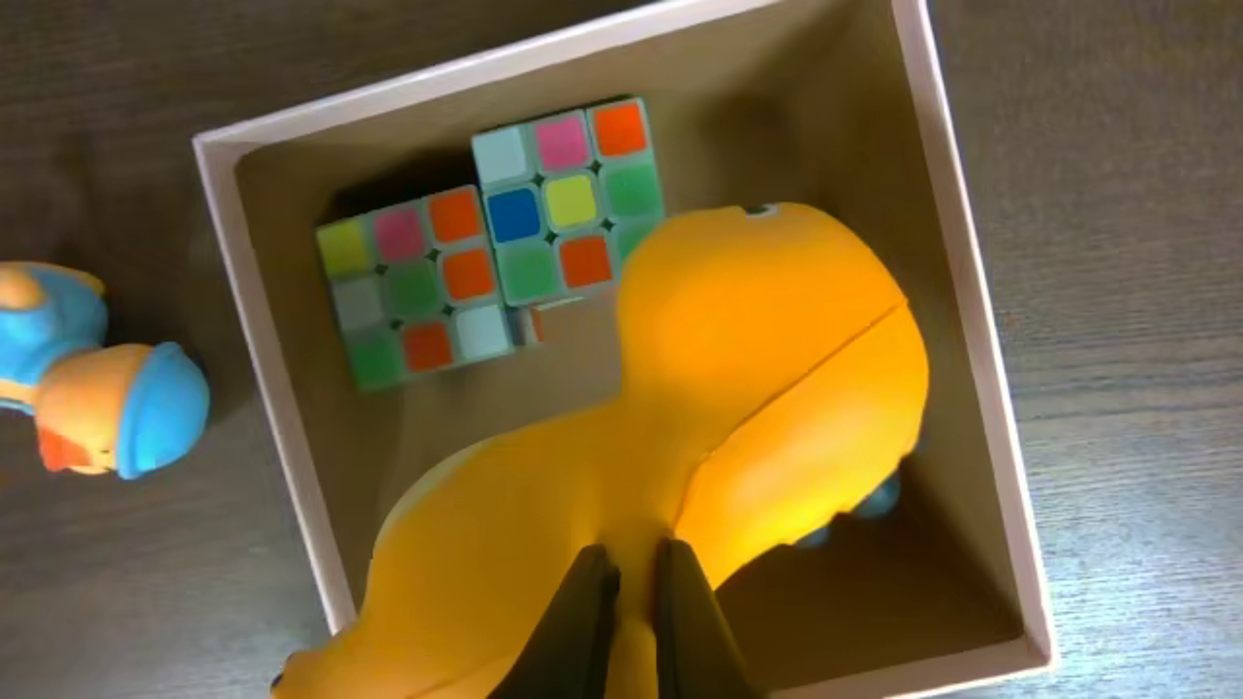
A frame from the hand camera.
If I tell a helper to swap the colourful puzzle cube at pixel (568, 164) with the yellow duck toy at pixel (758, 426), in which direction would they carry the colourful puzzle cube at pixel (568, 164) across the image, left or right? Answer in JSON. -> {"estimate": "right"}
Which side of the yellow duck toy at pixel (758, 426), right or left from the camera's view, can a gripper come in from sideways with no risk of bumping the plush toy at pixel (113, 399)? Answer in JSON. -> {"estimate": "right"}
To separate the plush toy at pixel (113, 399) from the colourful puzzle cube at pixel (568, 164) by inserting the gripper between them, on which side of the colourful puzzle cube at pixel (568, 164) does it enter in the image, left or right? Answer in JSON. -> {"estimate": "left"}
